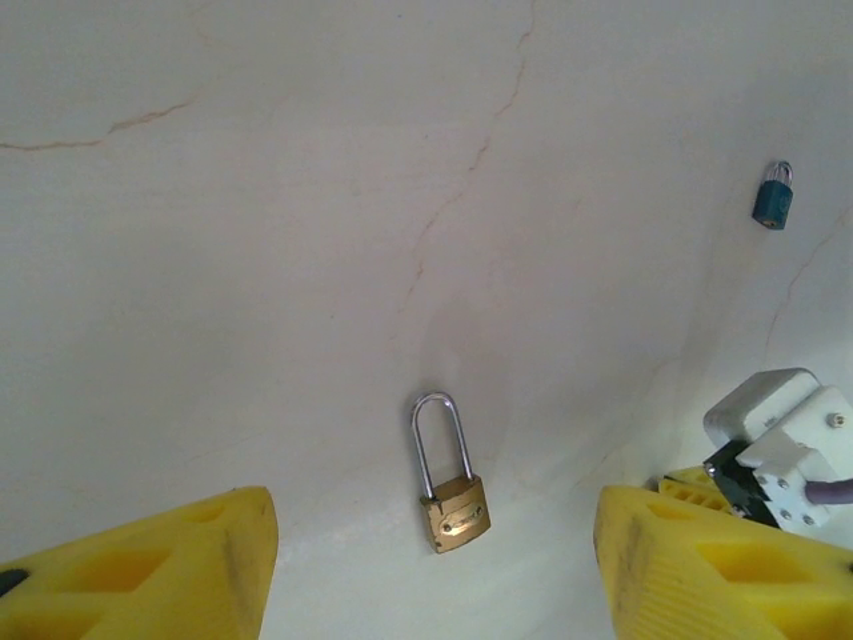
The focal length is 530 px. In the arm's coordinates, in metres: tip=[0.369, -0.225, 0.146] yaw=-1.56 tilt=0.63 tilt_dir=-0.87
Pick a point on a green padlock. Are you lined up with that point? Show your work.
Green padlock: at (772, 198)
Spot straight below the gripper: (278, 392)
Error right in the image ≈ 0.305 m
Error up in the image ≈ 0.091 m
Image right, in the arm's axes = (cos(yaw), sin(yaw)) = (cos(-1.56), sin(-1.56)) = (0.011, -1.000)
Image up, in the arm's axes = (-sin(yaw), cos(yaw)) = (1.000, 0.011)
Move = error right * image right + error up * image up = 0.305 * (0.011, -1.000) + 0.091 * (1.000, 0.011) = (0.094, -0.304) m
Target = tip + move = (0.369, -0.225) + (0.094, -0.304) = (0.463, -0.529) m
Distance to move = sqrt(0.094^2 + (-0.304)^2) = 0.318 m
Lined up (within 0.02 m)? 0.318 >= 0.02, so no
